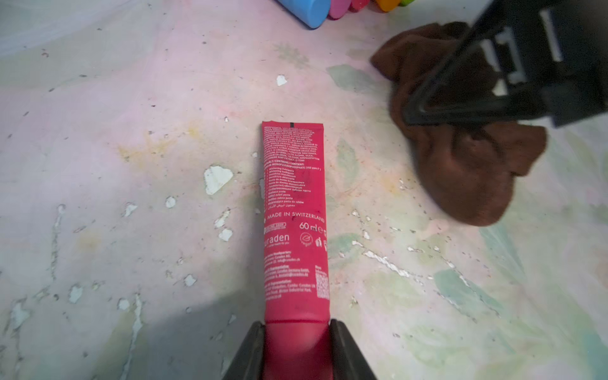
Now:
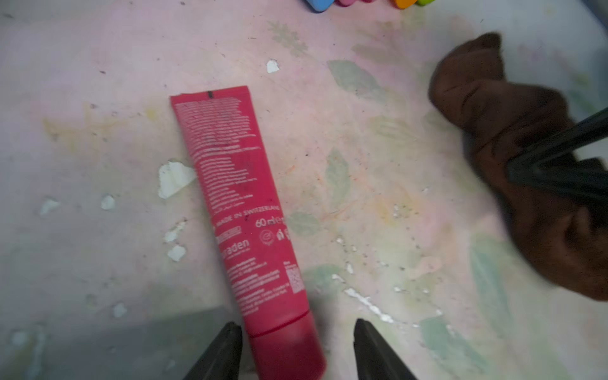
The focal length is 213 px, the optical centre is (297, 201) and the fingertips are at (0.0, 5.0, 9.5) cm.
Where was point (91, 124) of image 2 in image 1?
[151, 146]
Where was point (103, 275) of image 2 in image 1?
[175, 256]
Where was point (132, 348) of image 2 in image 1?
[203, 307]
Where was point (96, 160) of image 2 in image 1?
[158, 171]
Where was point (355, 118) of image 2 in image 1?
[356, 111]
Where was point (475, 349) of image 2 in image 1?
[489, 294]
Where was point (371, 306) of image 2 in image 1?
[389, 264]
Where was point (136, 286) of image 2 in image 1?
[199, 262]
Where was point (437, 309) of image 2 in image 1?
[449, 263]
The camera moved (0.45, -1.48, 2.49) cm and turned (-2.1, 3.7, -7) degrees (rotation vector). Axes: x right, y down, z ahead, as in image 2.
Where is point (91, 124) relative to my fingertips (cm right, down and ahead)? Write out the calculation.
In image 1: (151, 146)
Lens distortion: small
With the camera's turn undone = (151, 146) rotated by (2.1, -3.7, 7) degrees = (137, 115)
Shift in x = 137 - 91 = 46 px
Pixels from centre = 137 - 297 = -160 px
Depth = (focal length * move right - pixels from centre * move ahead) / shift = (213 * 0.45 - (-160) * 2.49) / 46 = (95.85 - (-398.4)) / 46 = 494.25 / 46 = 10.7 cm
Right of the camera ~ -10.3 cm
Down from the camera ~ -3.7 cm
From the fingertips = (right, down, depth) - fingertips = (-10.3, -3.7, 10.7) - (0.0, 5.0, 9.5) = (-10.3, -8.7, 1.2) cm
Would the fingertips close on that exact spot? no
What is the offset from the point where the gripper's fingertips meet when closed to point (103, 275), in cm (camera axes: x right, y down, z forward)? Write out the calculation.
In image 1: (175, 256)
Lens distortion: small
With the camera's turn undone = (175, 256) rotated by (2.1, -3.7, 7) degrees = (151, 233)
Shift in x = 151 - 103 = 48 px
Pixels from centre = 151 - 297 = -146 px
Depth = (focal length * move right - pixels from centre * move ahead) / shift = (213 * 0.45 - (-146) * 2.49) / 48 = (95.85 - (-363.54)) / 48 = 459.39 / 48 = 9.6 cm
Right of the camera ~ -8.7 cm
Down from the camera ~ 3.1 cm
From the fingertips = (right, down, depth) - fingertips = (-8.7, 3.1, 9.6) - (0.0, 5.0, 9.5) = (-8.7, -1.9, 0.1) cm
Would the fingertips close on that exact spot? no
